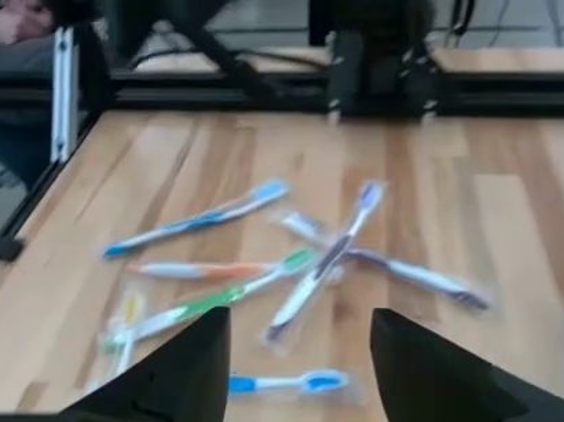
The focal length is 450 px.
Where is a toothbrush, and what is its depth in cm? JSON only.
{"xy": [273, 190], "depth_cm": 44.8}
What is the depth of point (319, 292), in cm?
37.0
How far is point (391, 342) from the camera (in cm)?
8.9
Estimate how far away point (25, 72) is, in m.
0.634
